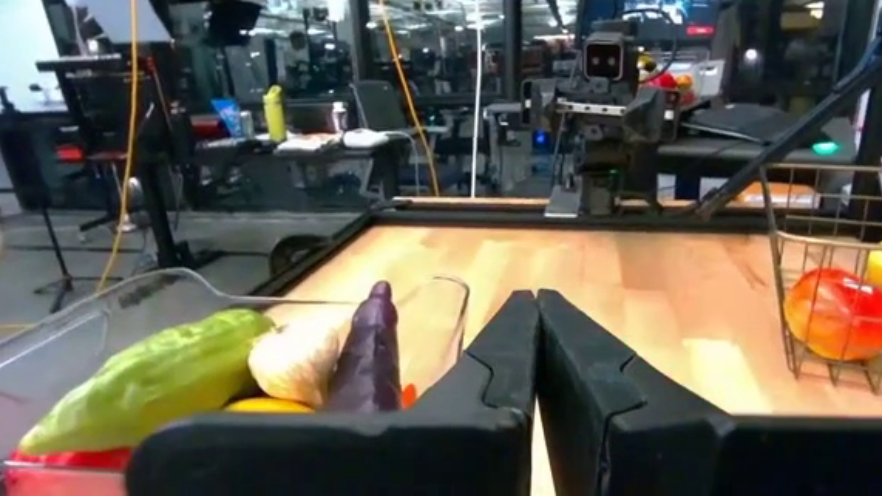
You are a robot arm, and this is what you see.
Width across the white garlic bulb, please. 45 mm
What distance separates the green gourd located at <173, 377> from the white garlic bulb located at <294, 354>? 55 mm
